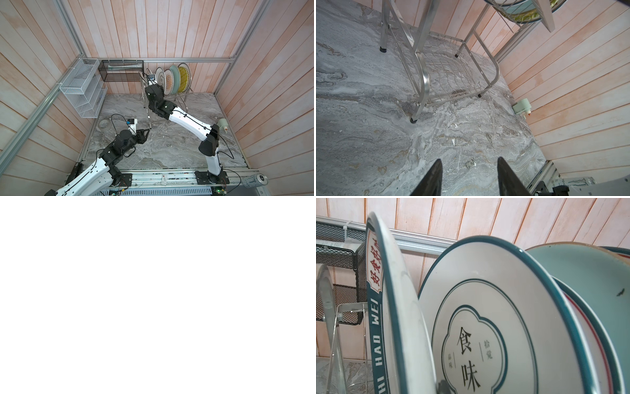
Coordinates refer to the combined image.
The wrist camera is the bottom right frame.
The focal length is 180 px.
* **farther one between pixel (583,233) and pixel (405,215):** Pixel (583,233).
* **sensor-to-pixel (395,290) distance:** 2.7 inches.
* **dist pixel (487,332) to pixel (402,329):** 3.7 inches.
* **pixel (316,273) z-depth:** 4.3 inches.
* **measured depth of pixel (487,332):** 5.9 inches.
* **3D distance between pixel (407,353) and pixel (316,273):** 4.4 inches.
* **d(pixel (405,215), pixel (583,233)):** 16.7 inches.
* **depth of pixel (407,353):** 2.5 inches.
